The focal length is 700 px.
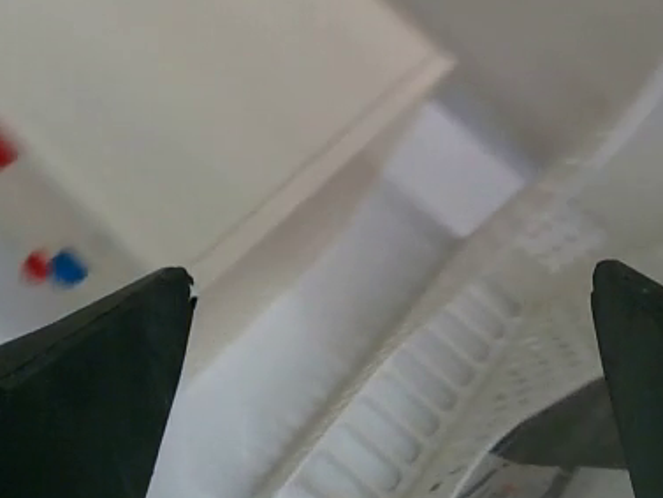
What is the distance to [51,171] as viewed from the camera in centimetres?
26.3

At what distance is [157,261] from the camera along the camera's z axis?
0.851 ft

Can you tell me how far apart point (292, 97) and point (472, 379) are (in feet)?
1.001

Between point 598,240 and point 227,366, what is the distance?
265 mm

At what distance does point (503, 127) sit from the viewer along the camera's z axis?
60.8 cm

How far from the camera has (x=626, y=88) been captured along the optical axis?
0.490 m

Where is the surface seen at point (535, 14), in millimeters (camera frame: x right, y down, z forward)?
(154, -178, 502)

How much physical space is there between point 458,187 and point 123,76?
0.357m

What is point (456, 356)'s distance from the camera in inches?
20.74

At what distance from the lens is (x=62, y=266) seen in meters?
0.369

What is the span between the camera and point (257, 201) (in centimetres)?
27.5

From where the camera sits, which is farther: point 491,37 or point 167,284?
point 491,37

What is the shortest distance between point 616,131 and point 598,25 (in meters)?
0.164

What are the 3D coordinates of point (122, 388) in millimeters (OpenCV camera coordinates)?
(-34, 23, 121)

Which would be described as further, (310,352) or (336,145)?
(310,352)

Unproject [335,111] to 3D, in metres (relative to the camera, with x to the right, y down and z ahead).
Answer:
(0.002, -0.059, 0.297)

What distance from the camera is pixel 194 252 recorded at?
0.863ft

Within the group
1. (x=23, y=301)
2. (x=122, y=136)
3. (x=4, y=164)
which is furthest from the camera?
(x=23, y=301)

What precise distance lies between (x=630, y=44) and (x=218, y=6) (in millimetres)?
308

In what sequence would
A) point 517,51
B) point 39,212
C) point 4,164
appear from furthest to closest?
point 517,51, point 39,212, point 4,164

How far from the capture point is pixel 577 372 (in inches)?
15.28

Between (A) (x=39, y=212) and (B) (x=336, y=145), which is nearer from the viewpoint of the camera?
(B) (x=336, y=145)

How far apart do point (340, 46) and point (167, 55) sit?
0.074 meters
